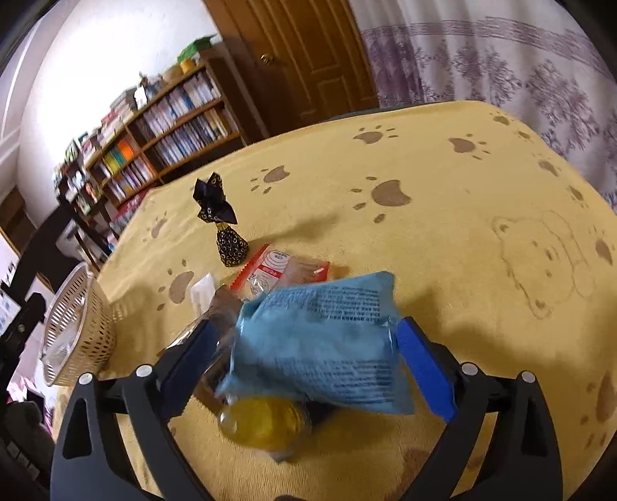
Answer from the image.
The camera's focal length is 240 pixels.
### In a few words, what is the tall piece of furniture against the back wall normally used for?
Storing and displaying books

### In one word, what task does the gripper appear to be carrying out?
Grasping

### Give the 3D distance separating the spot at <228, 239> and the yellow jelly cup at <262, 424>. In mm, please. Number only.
170

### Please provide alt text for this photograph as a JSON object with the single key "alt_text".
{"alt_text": "A black two-fingered gripper around a light blue packet among other small items on a yellow surface printed with brown paw prints, with a bookcase, a door and a patterned curtain in the background."}

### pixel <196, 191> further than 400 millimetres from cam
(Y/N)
N

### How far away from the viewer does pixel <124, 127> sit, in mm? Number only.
1159

